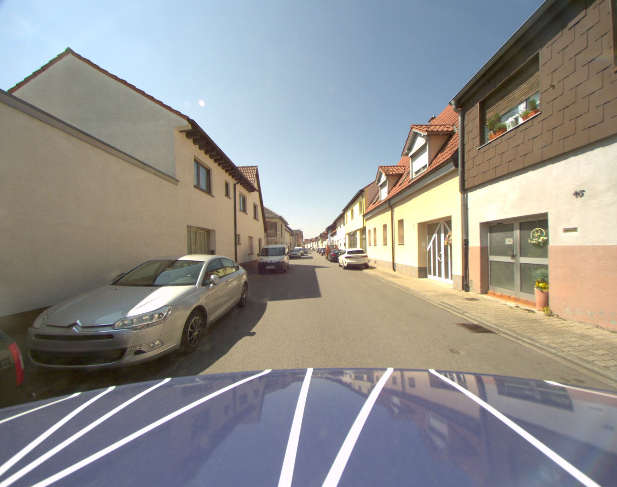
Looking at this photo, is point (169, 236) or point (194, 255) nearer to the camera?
point (169, 236)

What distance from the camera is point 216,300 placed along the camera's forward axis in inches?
180

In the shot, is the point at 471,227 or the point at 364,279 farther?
the point at 364,279

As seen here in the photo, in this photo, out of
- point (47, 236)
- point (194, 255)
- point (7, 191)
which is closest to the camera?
point (7, 191)

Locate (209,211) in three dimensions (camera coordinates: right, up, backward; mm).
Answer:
(-4491, 1450, -10886)

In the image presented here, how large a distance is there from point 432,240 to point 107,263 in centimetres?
1125

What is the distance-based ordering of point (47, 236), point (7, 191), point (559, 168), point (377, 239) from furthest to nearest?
point (377, 239) → point (559, 168) → point (47, 236) → point (7, 191)

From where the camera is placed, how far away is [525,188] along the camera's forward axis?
5249mm

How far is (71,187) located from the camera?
4.63m

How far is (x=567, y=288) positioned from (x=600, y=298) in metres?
0.50

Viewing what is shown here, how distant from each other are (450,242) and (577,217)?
418 centimetres

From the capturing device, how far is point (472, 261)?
22.9 ft

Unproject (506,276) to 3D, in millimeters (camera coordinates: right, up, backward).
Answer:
(5577, -928, -6591)

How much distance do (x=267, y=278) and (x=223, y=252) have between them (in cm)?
278

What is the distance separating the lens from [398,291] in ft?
29.7

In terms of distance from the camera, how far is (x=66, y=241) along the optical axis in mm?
4496

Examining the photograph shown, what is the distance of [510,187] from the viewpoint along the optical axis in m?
5.66

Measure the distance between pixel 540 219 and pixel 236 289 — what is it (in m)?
6.77

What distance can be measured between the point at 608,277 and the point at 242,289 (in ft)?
24.0

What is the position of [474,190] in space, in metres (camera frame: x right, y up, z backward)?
(4.70, 1.48, -6.71)

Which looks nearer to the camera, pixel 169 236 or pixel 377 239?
pixel 169 236

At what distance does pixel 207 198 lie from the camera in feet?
35.1

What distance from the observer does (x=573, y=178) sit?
4.26 meters
